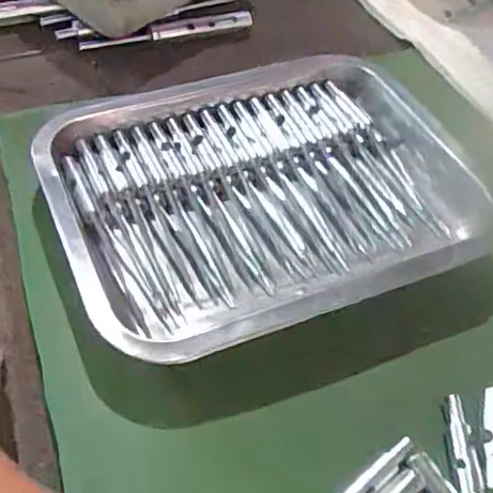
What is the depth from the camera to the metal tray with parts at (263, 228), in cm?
41.7
